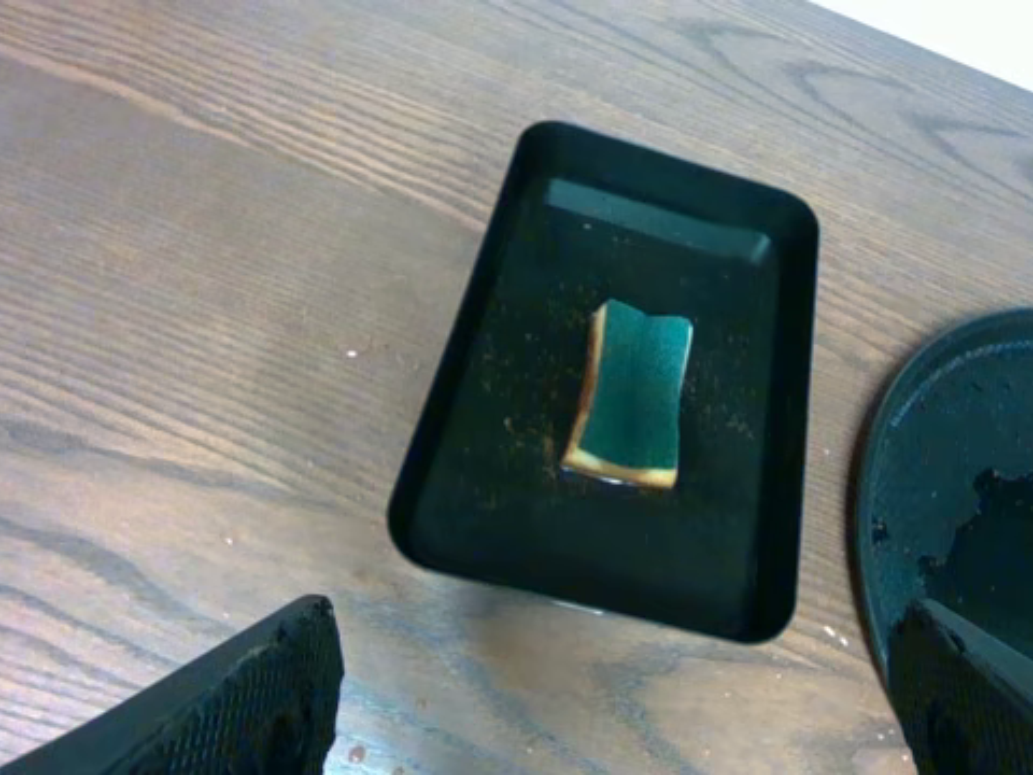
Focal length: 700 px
The sponge width, in meters?
Answer: 0.049 m
Distance from camera: which is greater, the small tray at (627, 224) or the sponge?
Answer: the small tray
